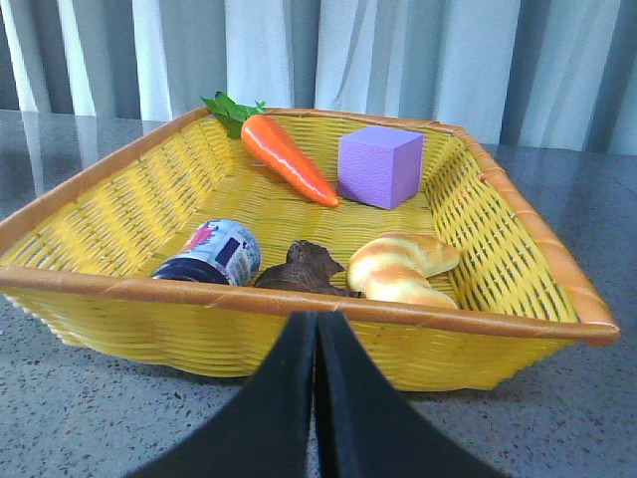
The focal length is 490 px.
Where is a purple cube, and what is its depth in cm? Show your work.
Position in the image: (379, 156)
Endpoints: (338, 163), (421, 170)
Span in the image = √((421 − 338)² + (170 − 163)²) = 83 px
Actual span ≈ 8.2 cm
Depth = focal length × actual span ÷ span in the image = 490 × 8.2 ÷ 83 = 48.4 cm
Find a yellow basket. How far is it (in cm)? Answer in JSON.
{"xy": [81, 251], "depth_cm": 28.4}
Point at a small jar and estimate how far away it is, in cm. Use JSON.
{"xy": [222, 251], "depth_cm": 28.1}
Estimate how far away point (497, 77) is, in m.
0.689
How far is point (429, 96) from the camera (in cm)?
73.6
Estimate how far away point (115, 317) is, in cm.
22.1
